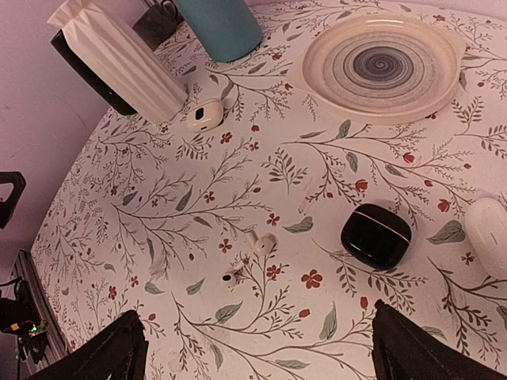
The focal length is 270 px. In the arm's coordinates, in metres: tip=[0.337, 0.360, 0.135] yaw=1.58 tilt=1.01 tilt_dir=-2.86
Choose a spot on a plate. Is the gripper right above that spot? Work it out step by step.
Plate: at (381, 70)
Where the gripper would land: (323, 323)
Offset right in the image ≈ 0.109 m
Offset up in the image ≈ 0.240 m
Image right, in the arm's axes = (cos(yaw), sin(yaw)) = (cos(1.58), sin(1.58)) = (-0.009, 1.000)
Image up, in the arm's axes = (-sin(yaw), cos(yaw)) = (-1.000, -0.009)
Move = offset right × image right + offset up × image up = 0.109 × (-0.009, 1.000) + 0.240 × (-1.000, -0.009) = (-0.241, 0.107) m
New position = tip + move = (0.337, 0.360) + (-0.241, 0.107) = (0.096, 0.467) m
Length of the move = √((-0.241)² + 0.107²) = 0.264 m
Lined up (within 0.02 m)? 0.264 ≥ 0.02, so no
